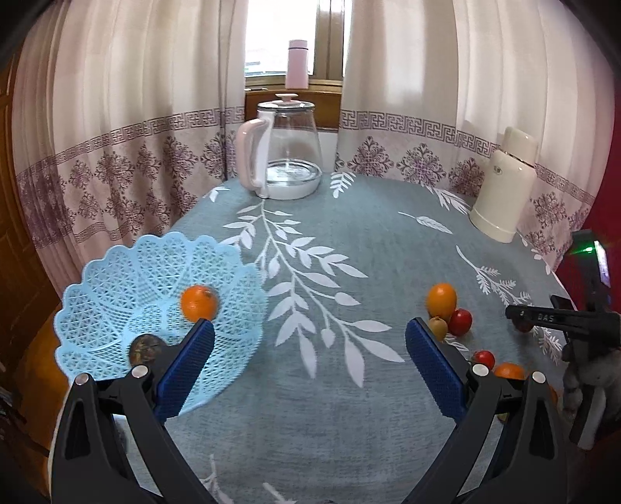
greater camera distance (the point at (x=163, y=97), the point at (x=136, y=413)): the point at (x=163, y=97)
the point at (x=249, y=87) distance from lens: 610 mm
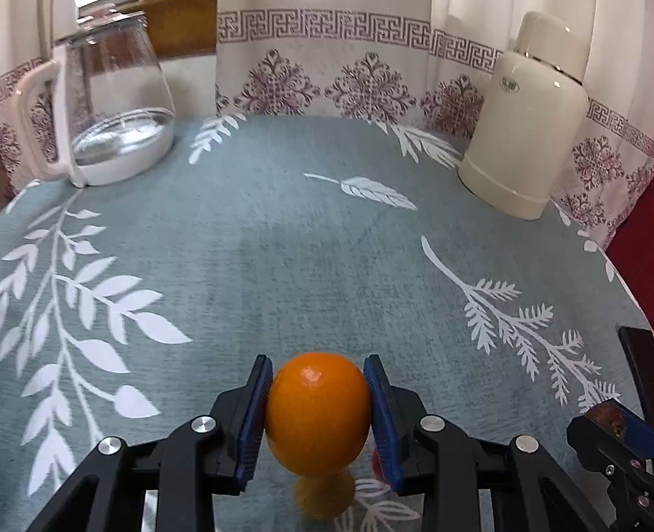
greater camera distance (the point at (x=299, y=209), the point at (x=337, y=524)): the point at (x=299, y=209)
the point at (x=166, y=383) distance from lens: 149 mm
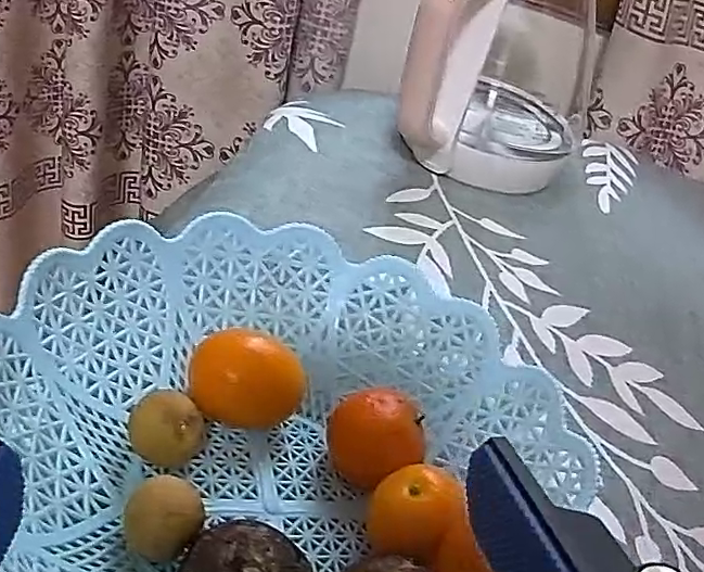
greater camera distance (the point at (x=362, y=458), the point at (x=451, y=14)): the point at (x=451, y=14)
the point at (x=500, y=17) distance from lens: 434 mm
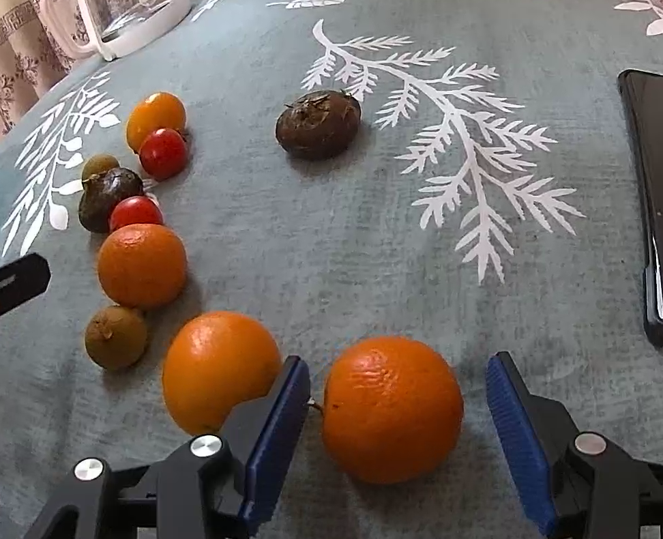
greater camera distance (the point at (x=288, y=5), the point at (x=376, y=58)): the point at (x=288, y=5)
the point at (x=450, y=360) distance from lens: 123 mm
